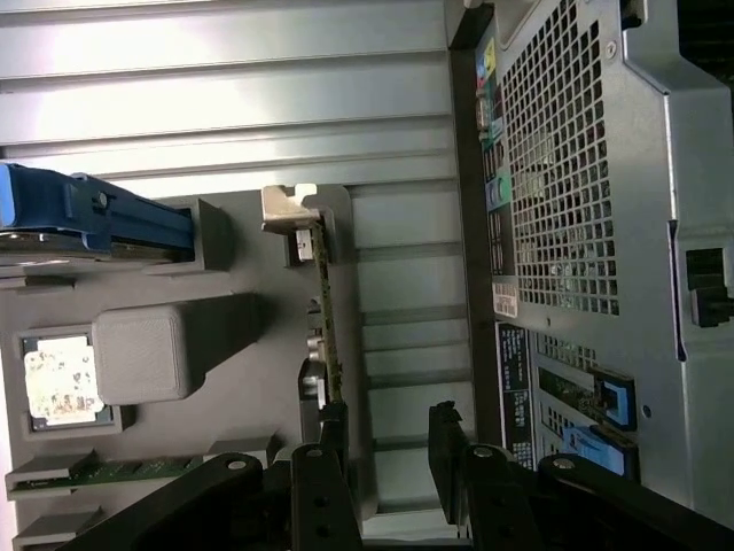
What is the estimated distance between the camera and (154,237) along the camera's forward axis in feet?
0.63

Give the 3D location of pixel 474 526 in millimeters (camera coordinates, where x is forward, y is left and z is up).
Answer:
(76, -19, -42)

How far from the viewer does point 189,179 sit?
10.96 inches

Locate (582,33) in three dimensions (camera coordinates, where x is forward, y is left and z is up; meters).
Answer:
(0.146, -0.071, 0.081)

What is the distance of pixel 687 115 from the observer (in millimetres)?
111

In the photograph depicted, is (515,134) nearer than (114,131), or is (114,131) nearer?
(515,134)

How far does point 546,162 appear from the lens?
183mm

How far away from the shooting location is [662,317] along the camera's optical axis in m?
0.12

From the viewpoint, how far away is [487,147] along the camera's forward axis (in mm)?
253

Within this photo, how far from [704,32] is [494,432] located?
26.2 centimetres

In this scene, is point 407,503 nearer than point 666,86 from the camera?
No

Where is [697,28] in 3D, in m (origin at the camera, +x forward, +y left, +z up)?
(0.259, -0.192, 0.147)

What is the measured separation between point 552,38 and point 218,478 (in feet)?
0.61

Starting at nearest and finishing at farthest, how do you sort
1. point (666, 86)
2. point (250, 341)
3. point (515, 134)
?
point (666, 86) → point (515, 134) → point (250, 341)

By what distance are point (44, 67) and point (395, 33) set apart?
0.715 ft

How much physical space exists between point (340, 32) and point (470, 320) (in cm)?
19.3

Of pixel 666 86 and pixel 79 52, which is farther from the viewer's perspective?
pixel 79 52

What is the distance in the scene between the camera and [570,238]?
16.7 cm

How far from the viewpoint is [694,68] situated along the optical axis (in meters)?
0.12

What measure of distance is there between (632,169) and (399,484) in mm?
230

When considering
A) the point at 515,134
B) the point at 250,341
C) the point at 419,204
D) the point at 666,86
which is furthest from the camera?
the point at 419,204

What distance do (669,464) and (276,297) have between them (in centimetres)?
21.0

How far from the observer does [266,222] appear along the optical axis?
0.16m
